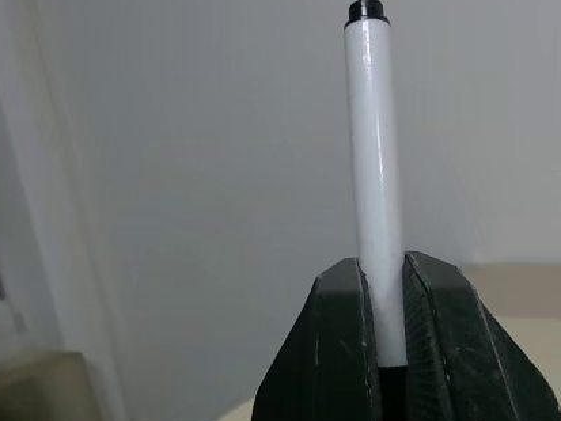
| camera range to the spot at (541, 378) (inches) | 2.4 |
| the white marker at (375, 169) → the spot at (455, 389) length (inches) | 1.7 |
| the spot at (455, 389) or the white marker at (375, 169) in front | spot at (455, 389) |
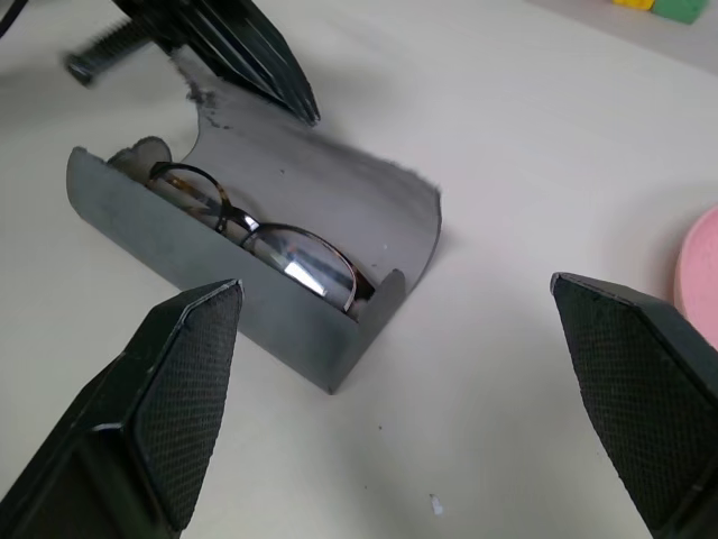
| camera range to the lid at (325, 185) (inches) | 9.3 |
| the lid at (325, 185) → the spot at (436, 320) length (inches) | 3.7 |
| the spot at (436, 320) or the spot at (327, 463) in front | spot at (327, 463) |
